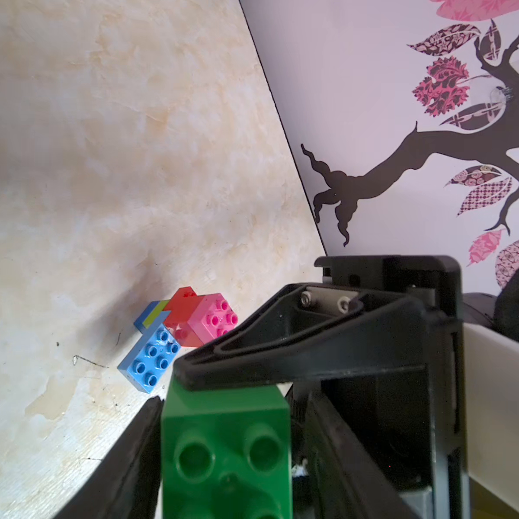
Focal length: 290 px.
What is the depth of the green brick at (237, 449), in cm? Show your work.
Actual size ≈ 3.4 cm
Edges: (161, 449), (290, 449)
Size in the image = 290 - 161 = 129 px
Depth = focal length · actual size / size in the image = 290 · 3.4 / 129 = 7.6 cm
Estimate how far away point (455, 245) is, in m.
0.583
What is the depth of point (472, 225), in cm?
55.6
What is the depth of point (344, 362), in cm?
9.2
